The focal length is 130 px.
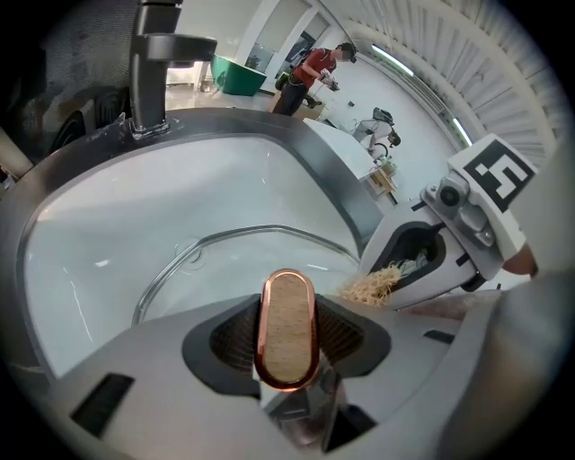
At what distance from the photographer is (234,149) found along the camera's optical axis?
204mm

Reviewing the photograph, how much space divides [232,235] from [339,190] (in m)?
0.236

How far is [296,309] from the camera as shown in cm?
8.3

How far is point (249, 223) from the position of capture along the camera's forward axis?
0.276 meters

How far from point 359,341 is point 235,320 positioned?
2.36 inches

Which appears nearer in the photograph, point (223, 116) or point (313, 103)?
point (223, 116)

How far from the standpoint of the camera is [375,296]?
8.4 centimetres

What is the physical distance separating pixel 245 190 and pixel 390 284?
26.4 cm

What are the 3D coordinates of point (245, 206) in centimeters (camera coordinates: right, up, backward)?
(-8.2, 4.5, -26.9)

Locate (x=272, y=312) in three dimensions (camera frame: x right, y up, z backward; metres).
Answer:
(-0.009, -0.055, -0.080)

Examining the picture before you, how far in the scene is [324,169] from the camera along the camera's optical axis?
273 millimetres

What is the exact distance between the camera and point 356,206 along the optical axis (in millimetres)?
272

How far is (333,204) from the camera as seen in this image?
0.249 meters

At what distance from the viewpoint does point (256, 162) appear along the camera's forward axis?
24.2 cm

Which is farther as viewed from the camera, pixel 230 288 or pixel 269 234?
pixel 269 234

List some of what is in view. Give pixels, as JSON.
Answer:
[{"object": "glass pot lid", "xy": [212, 269]}]

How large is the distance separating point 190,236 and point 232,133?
0.195m

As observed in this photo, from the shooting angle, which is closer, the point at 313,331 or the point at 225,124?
the point at 313,331
